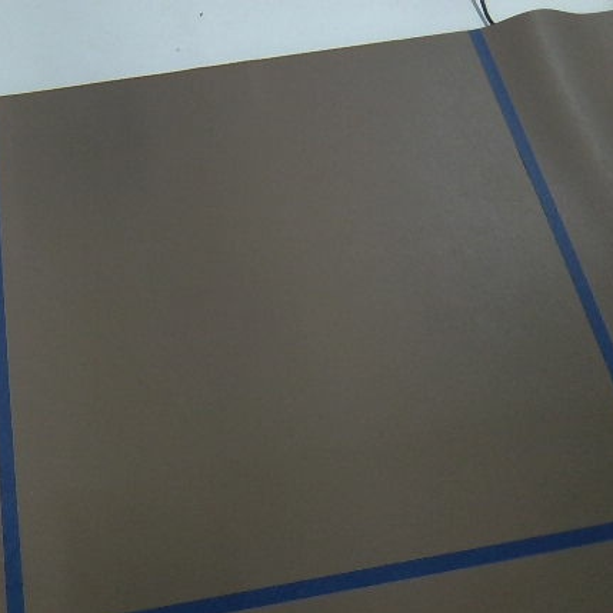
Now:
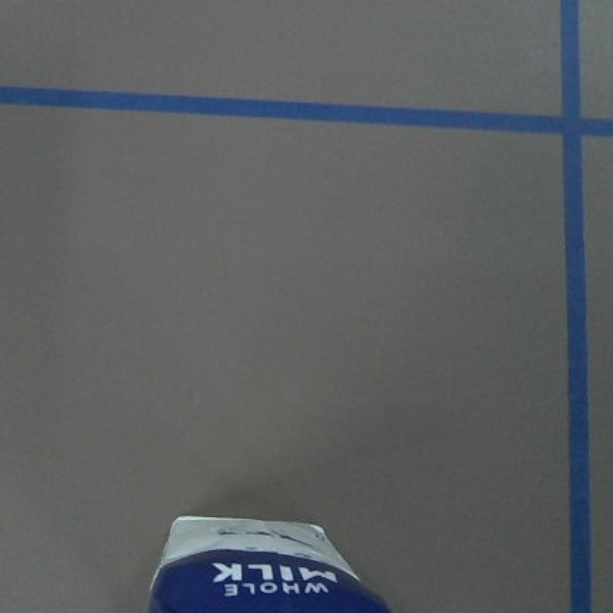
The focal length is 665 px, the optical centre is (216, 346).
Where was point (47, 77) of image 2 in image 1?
[211, 586]
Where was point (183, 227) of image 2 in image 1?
out of view
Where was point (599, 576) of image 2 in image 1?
out of view
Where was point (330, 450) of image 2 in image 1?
out of view
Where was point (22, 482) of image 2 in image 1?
out of view
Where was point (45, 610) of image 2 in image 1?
out of view
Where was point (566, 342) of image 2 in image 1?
out of view
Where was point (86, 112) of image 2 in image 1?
[254, 612]
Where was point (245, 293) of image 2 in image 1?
out of view
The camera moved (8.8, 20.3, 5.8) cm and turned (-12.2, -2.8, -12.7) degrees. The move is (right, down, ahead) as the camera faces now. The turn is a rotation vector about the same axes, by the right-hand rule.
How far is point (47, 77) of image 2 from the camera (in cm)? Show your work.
Same point in image 1: (211, 586)
Lens distortion: small
Corrected for the turn = (211, 586) rotated by (12.2, 2.8, 12.7) degrees = (208, 433)
Shift in y = 433 - 77 = 356 px
Pixels from centre = 433 - 346 = 87 px
Depth = (focal length * move down - pixels from centre * move ahead) / shift = (665 * 20.3 - 87 * 5.8) / 356 = (13499.5 - 504.6) / 356 = 12994.9 / 356 = 36.5 cm
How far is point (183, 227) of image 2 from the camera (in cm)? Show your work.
Same point in image 1: out of view, so can't triangulate
Depth by eye ≈ 35.5 cm
